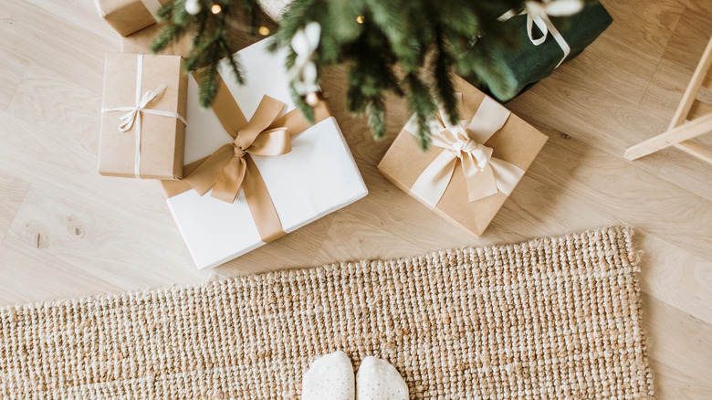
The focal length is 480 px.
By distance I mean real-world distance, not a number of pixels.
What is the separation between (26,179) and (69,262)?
0.20 meters

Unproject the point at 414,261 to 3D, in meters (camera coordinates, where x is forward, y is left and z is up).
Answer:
(1.01, -0.12, -0.13)

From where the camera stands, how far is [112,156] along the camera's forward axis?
0.81 m

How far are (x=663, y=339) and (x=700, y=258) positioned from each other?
0.19 meters

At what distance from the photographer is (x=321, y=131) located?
2.93ft

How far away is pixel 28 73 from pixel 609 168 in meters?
1.26

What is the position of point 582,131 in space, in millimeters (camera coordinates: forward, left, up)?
(1024, -483, 147)

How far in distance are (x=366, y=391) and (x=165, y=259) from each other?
1.64ft

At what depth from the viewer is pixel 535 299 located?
1.00 meters

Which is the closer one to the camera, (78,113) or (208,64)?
(208,64)

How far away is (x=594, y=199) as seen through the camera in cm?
102

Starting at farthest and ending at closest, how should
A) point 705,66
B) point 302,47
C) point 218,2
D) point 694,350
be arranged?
point 694,350, point 705,66, point 218,2, point 302,47

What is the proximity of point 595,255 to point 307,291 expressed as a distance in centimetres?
60

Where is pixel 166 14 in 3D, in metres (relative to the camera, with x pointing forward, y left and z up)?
(0.62, 0.24, 0.24)

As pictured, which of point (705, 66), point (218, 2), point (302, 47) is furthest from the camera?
point (705, 66)

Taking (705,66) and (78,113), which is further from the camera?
(78,113)

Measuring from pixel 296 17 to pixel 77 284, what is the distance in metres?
0.84

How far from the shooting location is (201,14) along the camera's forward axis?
1.96 ft

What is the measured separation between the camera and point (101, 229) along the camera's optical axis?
1028 mm

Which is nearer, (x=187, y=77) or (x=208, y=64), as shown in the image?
(x=208, y=64)

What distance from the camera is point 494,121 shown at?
0.93 metres

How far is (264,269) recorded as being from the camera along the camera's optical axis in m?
1.02

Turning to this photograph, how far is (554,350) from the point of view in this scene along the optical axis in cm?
99
